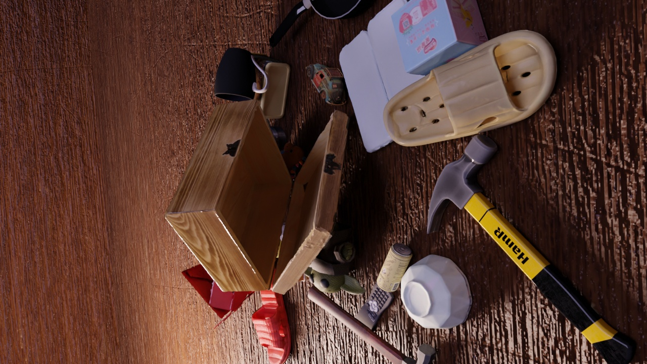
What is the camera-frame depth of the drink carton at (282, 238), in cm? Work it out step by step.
Edges: (283, 224), (302, 280)
Physical size across the line of sight: about 13.1 cm
Size in the image = sqrt((302 - 283)^2 + (280 - 224)^2) = 59 px
Focal length: about 460 px
Distance = focal length * physical size / size in the image = 460 * 13.1 / 59 = 102.1 cm
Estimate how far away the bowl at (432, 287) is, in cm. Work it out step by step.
Edges: (436, 255), (436, 328)
Physical size across the line of sight: about 11.5 cm
Size in the image = 328 - 255 = 73 px
Distance = focal length * physical size / size in the image = 460 * 11.5 / 73 = 72.5 cm
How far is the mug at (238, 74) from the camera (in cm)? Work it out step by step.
Edges: (215, 79), (267, 79)
Physical size across the line of sight: about 11.0 cm
Size in the image = 267 - 215 = 52 px
Distance = focal length * physical size / size in the image = 460 * 11.0 / 52 = 97.3 cm
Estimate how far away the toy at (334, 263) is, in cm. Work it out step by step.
Edges: (335, 224), (335, 292)
Physical size across the line of sight: about 13.2 cm
Size in the image = 292 - 224 = 68 px
Distance = focal length * physical size / size in the image = 460 * 13.2 / 68 = 89.3 cm
